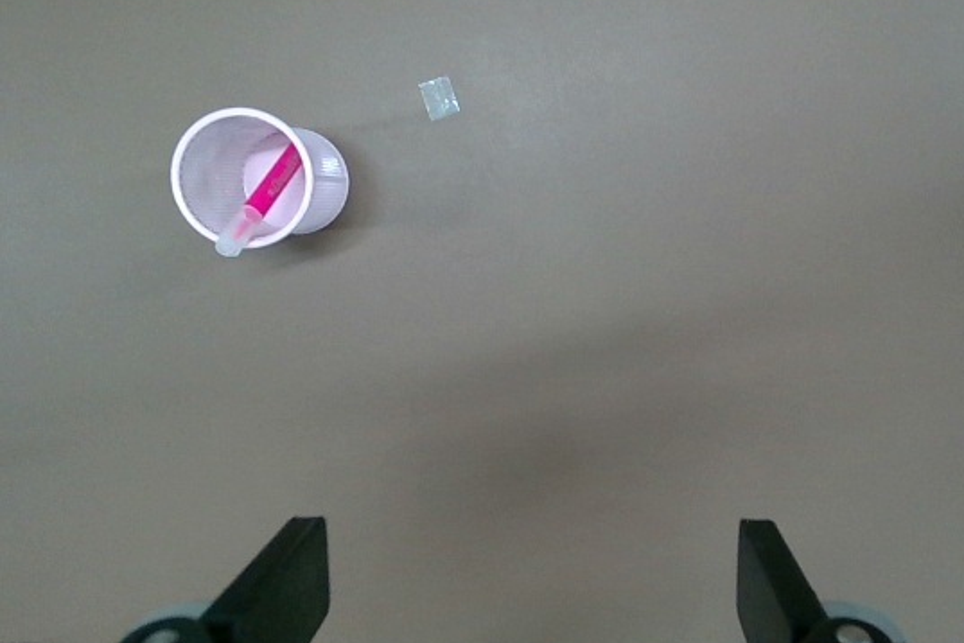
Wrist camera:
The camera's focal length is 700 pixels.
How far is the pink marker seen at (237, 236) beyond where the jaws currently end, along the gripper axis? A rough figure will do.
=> 29 centimeters.
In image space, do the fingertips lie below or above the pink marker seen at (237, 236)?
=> Below.
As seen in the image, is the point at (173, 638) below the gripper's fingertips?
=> Yes.
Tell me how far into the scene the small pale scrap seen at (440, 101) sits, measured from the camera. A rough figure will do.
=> 54 centimeters.
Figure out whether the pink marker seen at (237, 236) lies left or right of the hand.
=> Left.
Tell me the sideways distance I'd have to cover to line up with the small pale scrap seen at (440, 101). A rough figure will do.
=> Left 10 centimeters.
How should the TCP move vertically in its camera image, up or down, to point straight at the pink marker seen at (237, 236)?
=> Up.
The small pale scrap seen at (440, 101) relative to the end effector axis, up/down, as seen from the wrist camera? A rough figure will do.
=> Up 16 centimeters.
